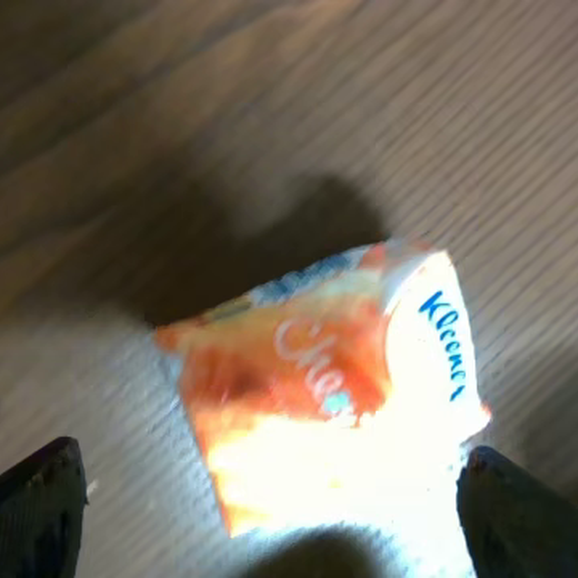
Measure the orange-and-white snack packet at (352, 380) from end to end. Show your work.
Physical span ≈ 6.7 cm
Opposite edges: (197, 440), (469, 336)
Apparent span = √((469 − 197)² + (440 − 336)²) = 291 px
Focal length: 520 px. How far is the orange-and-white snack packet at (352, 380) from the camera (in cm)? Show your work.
Distance = focal length × physical span ÷ apparent span = 520 × 6.7 ÷ 291 = 12.0 cm
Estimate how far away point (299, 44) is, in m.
0.137
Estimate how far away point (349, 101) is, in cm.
14.2
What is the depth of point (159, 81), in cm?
13.2
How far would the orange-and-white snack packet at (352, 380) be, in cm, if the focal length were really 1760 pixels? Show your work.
Distance = focal length × physical span ÷ apparent span = 1760 × 6.7 ÷ 291 = 40.5 cm
